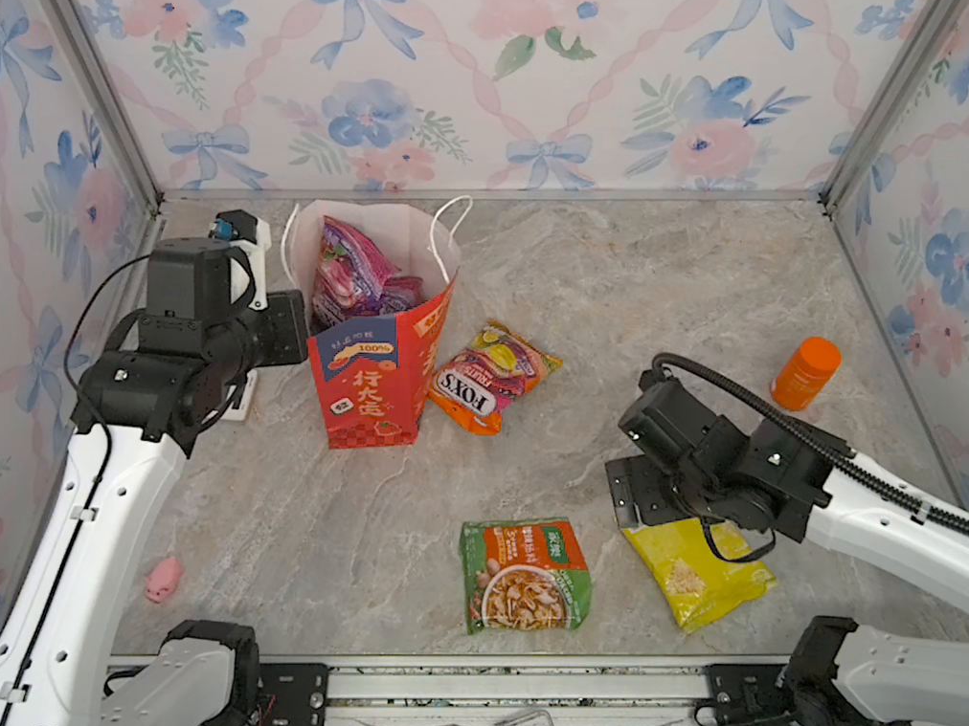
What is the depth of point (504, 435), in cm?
95.0
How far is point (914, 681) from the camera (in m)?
0.572
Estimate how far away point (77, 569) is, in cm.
42.3
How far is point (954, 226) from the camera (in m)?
0.980
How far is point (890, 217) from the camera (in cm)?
112.6
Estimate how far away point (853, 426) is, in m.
0.964
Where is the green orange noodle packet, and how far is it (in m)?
(521, 575), 0.833 m
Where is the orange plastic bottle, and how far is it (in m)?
(799, 382), 0.928 m
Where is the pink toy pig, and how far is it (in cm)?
(161, 583), 81.5 cm
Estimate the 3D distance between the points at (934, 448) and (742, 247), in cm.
38.6
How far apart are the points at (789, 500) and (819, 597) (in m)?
0.409
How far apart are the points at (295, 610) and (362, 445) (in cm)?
20.8
